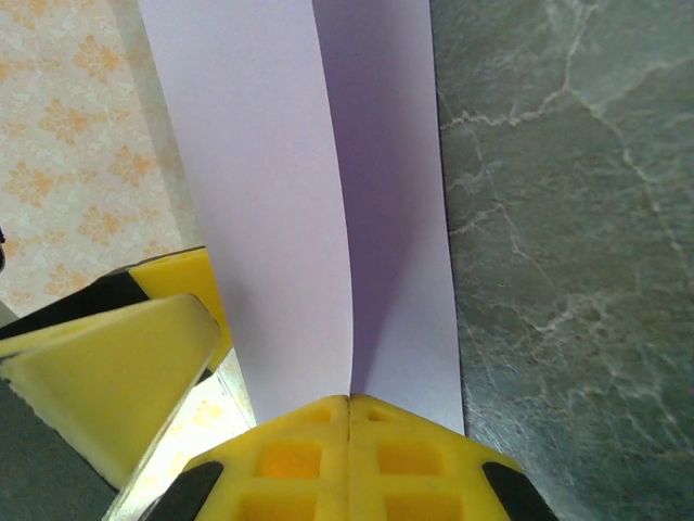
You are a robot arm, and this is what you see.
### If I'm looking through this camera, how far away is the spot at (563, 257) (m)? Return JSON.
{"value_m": 0.064}

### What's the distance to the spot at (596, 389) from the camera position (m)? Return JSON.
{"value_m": 0.066}

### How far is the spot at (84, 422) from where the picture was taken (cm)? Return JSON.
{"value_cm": 8.5}

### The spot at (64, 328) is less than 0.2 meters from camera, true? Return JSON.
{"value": true}

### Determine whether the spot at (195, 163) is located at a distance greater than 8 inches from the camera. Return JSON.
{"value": false}

